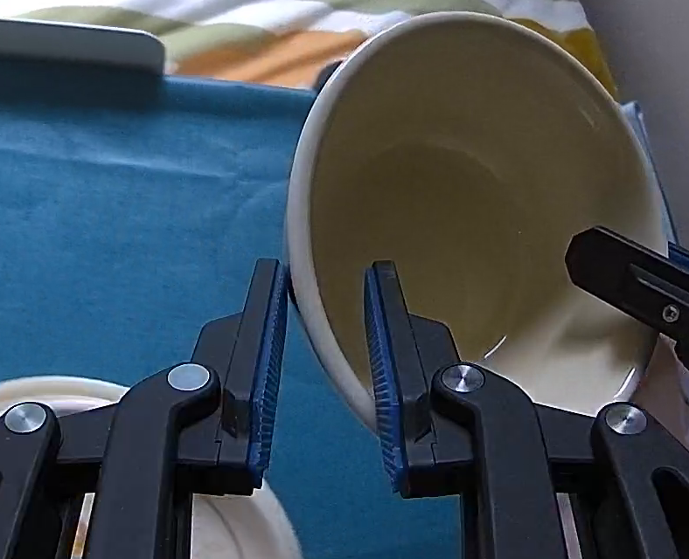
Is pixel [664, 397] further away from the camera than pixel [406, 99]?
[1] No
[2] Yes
2
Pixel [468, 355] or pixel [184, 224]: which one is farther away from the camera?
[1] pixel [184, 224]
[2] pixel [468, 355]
1
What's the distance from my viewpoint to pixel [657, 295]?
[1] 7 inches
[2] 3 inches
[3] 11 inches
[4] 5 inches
4
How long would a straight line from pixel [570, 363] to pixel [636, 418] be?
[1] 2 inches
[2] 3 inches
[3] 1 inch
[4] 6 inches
2
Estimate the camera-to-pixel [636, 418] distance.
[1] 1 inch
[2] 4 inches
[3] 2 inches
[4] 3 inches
4
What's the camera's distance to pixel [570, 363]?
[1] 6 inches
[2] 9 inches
1
